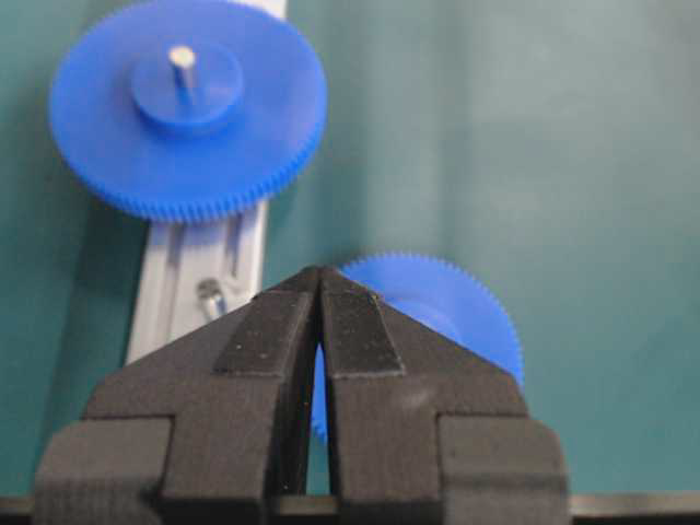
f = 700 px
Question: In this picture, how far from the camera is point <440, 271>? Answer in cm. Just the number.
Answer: 37.8

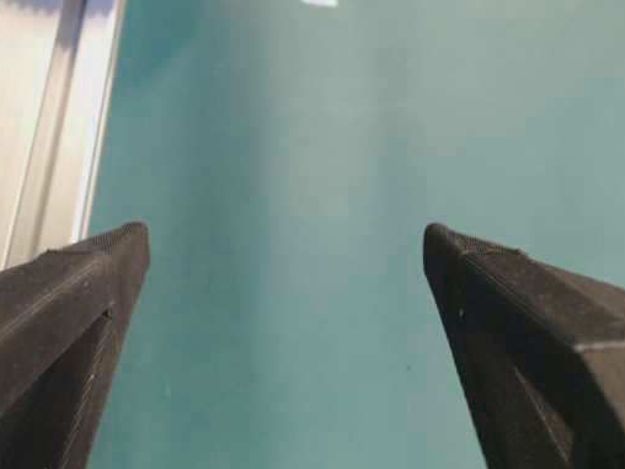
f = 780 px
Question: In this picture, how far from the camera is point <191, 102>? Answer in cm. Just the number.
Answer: 27.0

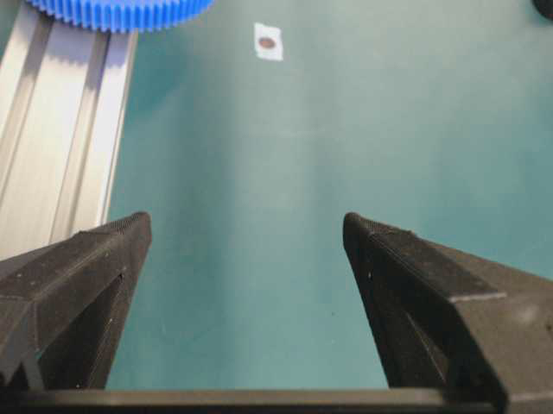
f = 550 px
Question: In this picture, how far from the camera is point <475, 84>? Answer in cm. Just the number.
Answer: 35.6

